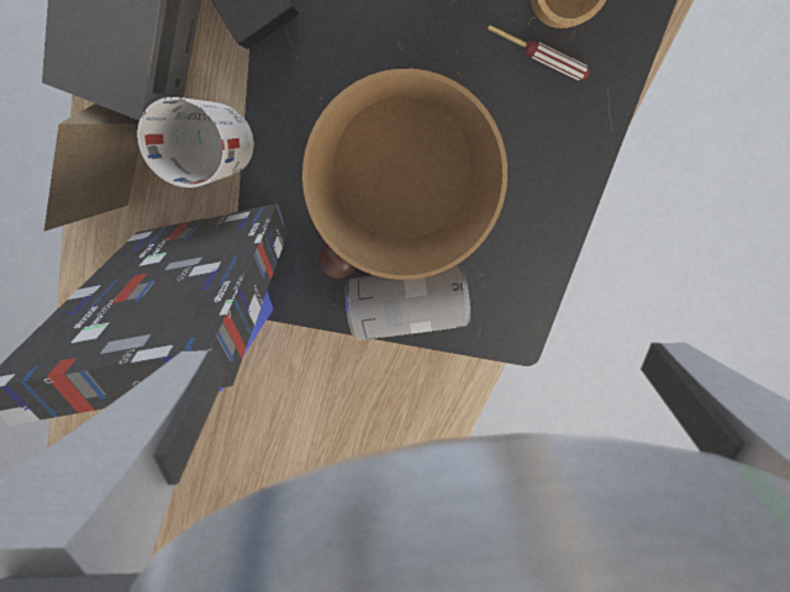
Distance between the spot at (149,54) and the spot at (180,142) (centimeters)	8.7 cm
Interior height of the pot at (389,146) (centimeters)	8.8 cm
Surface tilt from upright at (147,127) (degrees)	0 deg
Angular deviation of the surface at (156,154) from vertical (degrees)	0 deg
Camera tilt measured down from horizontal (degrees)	68 deg
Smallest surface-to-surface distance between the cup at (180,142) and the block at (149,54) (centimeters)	0.6 cm
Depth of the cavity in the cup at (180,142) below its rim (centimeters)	8.0 cm
